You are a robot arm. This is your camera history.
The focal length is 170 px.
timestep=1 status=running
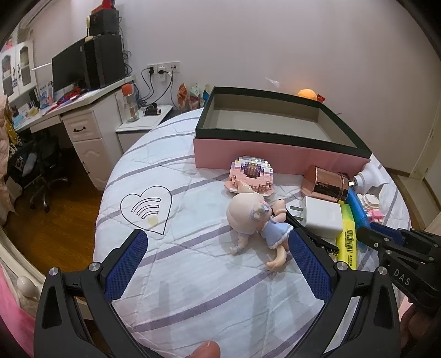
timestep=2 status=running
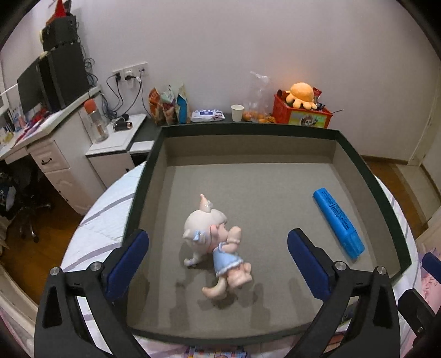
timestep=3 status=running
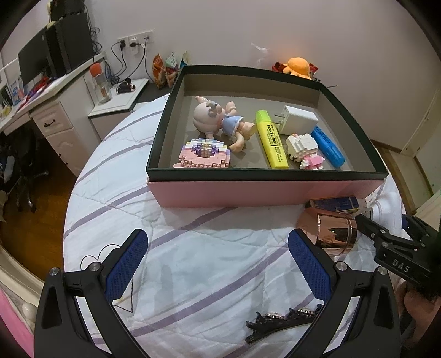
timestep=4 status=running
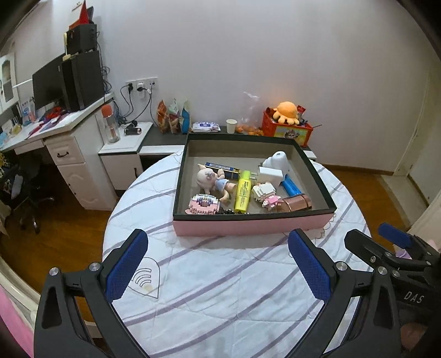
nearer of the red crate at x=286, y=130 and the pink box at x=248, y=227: the pink box
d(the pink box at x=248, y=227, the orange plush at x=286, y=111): 39 inches
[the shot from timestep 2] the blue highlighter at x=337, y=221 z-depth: 6 inches
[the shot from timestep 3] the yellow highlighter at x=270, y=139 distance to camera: 8 inches
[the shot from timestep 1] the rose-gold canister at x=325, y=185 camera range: 7 inches
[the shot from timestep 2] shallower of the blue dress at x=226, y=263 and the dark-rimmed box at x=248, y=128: the blue dress
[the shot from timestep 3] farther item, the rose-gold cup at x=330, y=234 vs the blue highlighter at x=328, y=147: the blue highlighter
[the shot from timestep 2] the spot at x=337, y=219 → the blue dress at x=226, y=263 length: 6 inches
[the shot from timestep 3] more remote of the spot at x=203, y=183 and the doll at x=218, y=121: the doll at x=218, y=121
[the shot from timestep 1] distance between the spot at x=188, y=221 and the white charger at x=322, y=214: 6 inches
